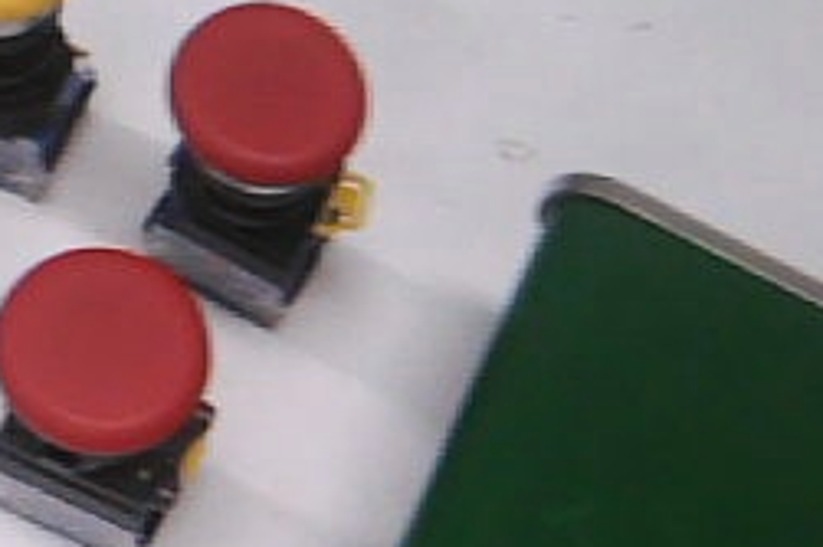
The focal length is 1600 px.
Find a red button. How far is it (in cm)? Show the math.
Location: (103, 332)
Endpoints: (101, 250), (101, 453)
Size in pixels = 453 − 250 = 203 px
Physical size ≈ 3.7 cm
Depth = focal length × physical size / size in pixels = 1600 × 3.7 / 203 = 29.2 cm
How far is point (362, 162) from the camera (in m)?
0.382
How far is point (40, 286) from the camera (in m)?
0.279
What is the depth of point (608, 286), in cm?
30.3
